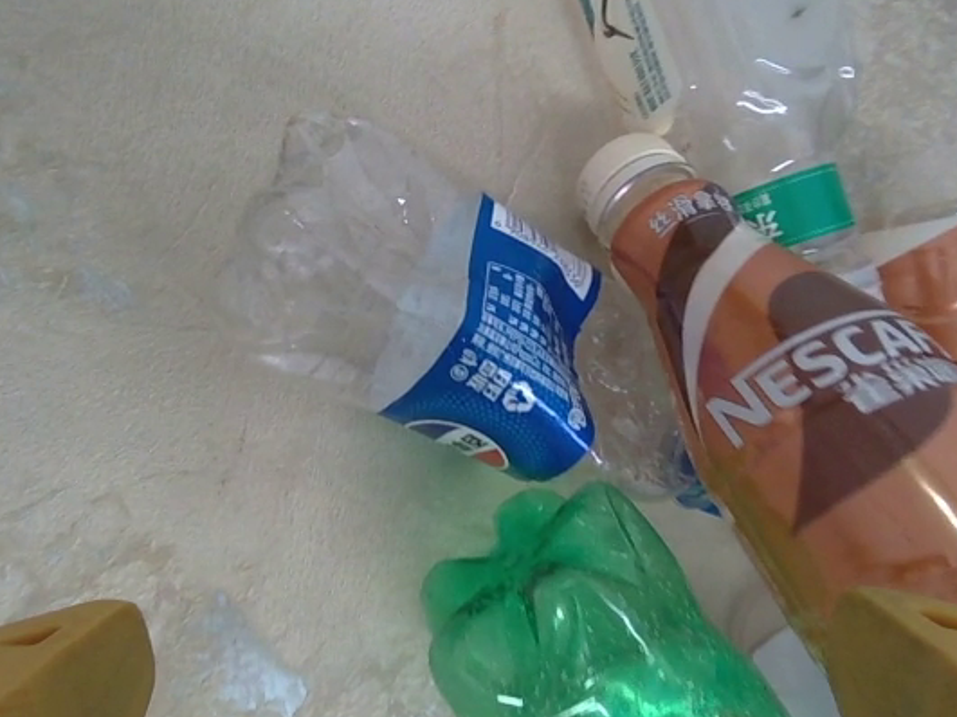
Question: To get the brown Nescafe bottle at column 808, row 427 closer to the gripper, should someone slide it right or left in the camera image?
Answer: left

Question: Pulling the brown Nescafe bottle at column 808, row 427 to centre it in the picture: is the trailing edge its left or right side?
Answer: right

